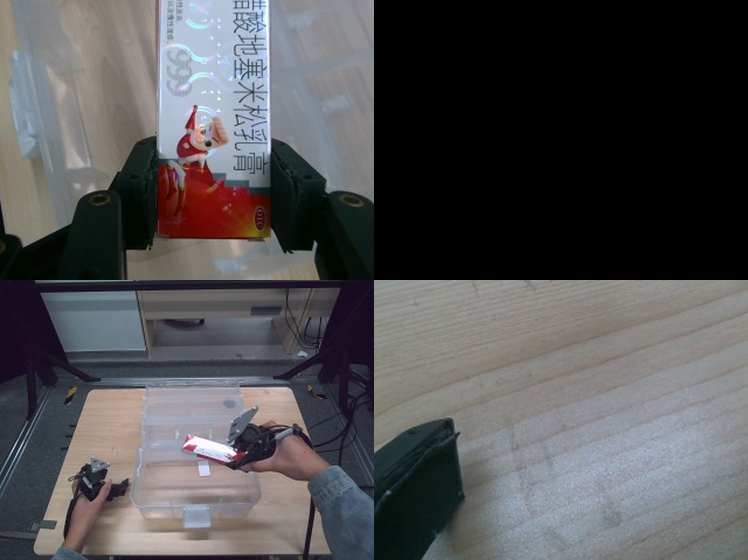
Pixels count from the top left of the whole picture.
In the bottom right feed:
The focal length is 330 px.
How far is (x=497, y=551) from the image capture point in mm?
93

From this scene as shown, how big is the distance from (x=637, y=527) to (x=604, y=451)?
0.02m

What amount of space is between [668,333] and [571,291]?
42mm

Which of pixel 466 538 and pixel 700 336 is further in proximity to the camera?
pixel 700 336

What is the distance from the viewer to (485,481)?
10.2cm

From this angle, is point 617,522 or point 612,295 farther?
point 612,295

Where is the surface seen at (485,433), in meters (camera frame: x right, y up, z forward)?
(-0.024, -0.004, 0.108)

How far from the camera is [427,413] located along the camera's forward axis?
0.11 metres

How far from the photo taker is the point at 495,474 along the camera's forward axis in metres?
0.10

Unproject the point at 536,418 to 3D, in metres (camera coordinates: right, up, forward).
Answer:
(-0.008, 0.001, 0.109)

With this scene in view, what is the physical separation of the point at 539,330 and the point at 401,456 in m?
0.07

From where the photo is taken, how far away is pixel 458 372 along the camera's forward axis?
0.12 m

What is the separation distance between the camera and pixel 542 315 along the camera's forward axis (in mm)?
126

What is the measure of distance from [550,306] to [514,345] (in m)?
0.02

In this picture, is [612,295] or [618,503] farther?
[612,295]

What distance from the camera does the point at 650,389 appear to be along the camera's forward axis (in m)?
0.11

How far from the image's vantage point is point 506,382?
0.379 feet

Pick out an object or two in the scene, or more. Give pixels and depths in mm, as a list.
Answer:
- table (566, 344): 120 mm
